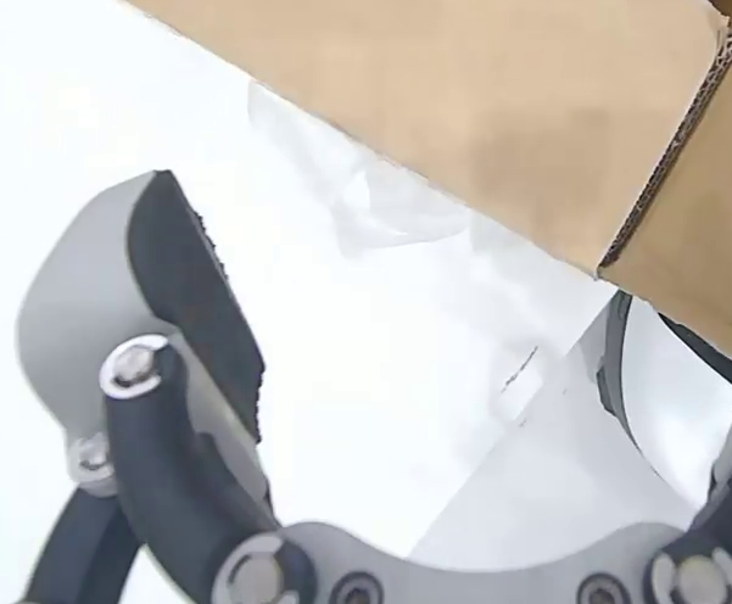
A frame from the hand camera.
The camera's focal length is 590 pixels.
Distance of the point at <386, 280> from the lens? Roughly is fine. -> 39 centimeters
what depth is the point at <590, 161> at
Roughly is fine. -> 20 centimeters
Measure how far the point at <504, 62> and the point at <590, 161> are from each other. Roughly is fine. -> 5 centimeters
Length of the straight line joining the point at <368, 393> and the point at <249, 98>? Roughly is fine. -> 21 centimeters
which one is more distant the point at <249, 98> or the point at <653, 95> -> The point at <249, 98>
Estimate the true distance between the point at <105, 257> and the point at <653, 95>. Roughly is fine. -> 18 centimeters
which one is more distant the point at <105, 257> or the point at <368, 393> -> The point at <368, 393>
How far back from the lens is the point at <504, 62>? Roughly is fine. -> 20 centimeters
